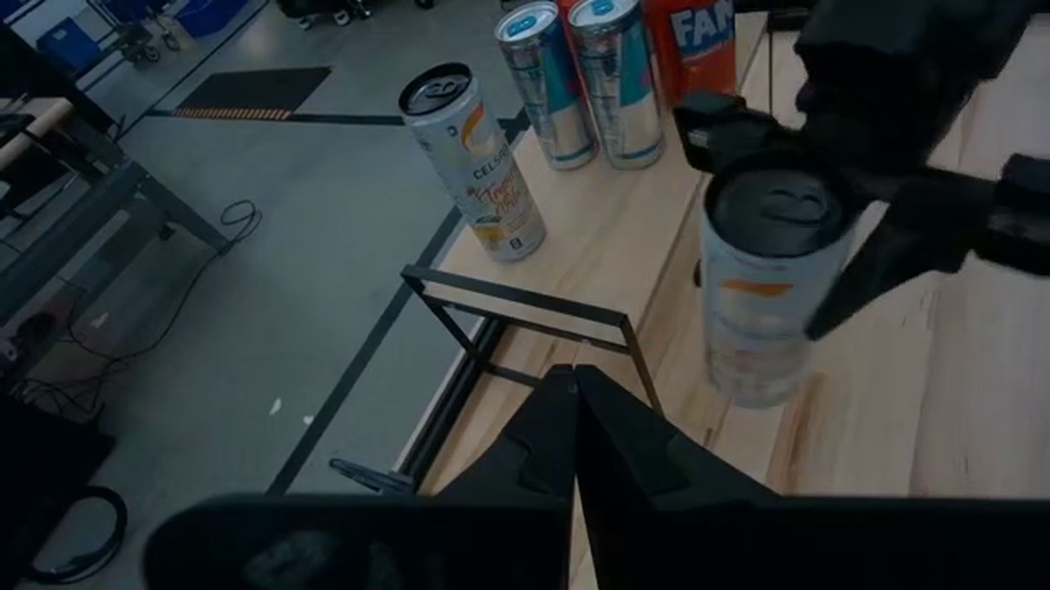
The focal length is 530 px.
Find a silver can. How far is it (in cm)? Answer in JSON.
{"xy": [453, 128], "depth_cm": 34.4}
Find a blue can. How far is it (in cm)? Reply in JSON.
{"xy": [635, 153], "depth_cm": 44.4}
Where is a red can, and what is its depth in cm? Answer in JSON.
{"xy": [680, 43], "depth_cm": 42.3}
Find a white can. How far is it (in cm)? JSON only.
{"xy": [778, 220], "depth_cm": 20.1}
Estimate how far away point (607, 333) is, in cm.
36.0
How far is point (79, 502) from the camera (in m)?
1.840
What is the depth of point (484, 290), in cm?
40.2
